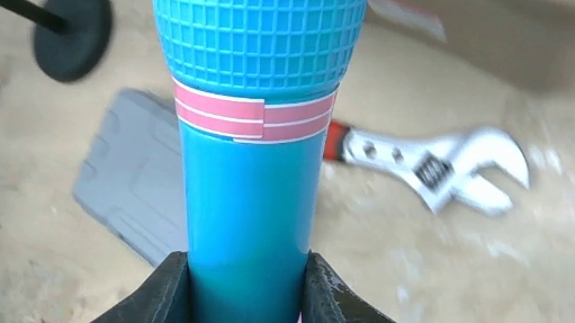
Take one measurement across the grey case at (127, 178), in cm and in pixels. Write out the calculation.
Physical size ~ 13.8 cm
Edge pixels: (121, 91), (133, 249)
Apparent size = sqrt((133 - 121)**2 + (249 - 91)**2) = 158 px
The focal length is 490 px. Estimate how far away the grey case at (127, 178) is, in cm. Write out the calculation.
Depth = focal length * physical size / apparent size = 490 * 13.8 / 158 = 42.8 cm
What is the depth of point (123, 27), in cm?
49.8
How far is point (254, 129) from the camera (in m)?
0.095
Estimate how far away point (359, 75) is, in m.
0.378
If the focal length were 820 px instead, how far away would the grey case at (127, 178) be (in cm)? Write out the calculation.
Depth = focal length * physical size / apparent size = 820 * 13.8 / 158 = 71.6 cm
